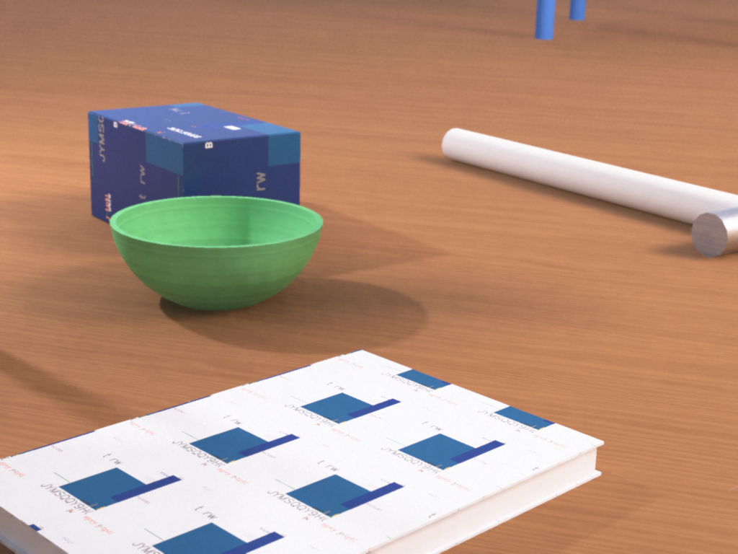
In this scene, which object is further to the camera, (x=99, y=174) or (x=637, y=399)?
(x=99, y=174)

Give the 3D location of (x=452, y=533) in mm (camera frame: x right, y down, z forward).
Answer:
(27, 82, 403)

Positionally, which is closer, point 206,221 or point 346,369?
point 346,369

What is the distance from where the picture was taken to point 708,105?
133.3 cm

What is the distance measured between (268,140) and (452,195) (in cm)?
20.2

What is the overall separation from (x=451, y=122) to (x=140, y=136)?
0.502 meters

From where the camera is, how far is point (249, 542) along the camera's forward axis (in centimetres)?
37.5

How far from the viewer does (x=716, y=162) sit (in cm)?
103.2

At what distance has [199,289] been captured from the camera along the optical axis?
1.973ft

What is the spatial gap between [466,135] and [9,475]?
0.627m

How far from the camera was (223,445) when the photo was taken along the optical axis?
1.446ft

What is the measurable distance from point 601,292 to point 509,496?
0.893 feet

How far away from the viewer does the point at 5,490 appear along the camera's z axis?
403 millimetres

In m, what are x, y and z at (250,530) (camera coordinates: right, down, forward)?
(-0.036, 0.077, 0.382)

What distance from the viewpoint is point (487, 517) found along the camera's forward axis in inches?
16.34

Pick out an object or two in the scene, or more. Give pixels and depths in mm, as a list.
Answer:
- box (187, 156): 694 mm

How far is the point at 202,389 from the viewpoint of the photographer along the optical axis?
0.525 metres

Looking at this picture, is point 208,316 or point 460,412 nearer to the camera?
point 460,412
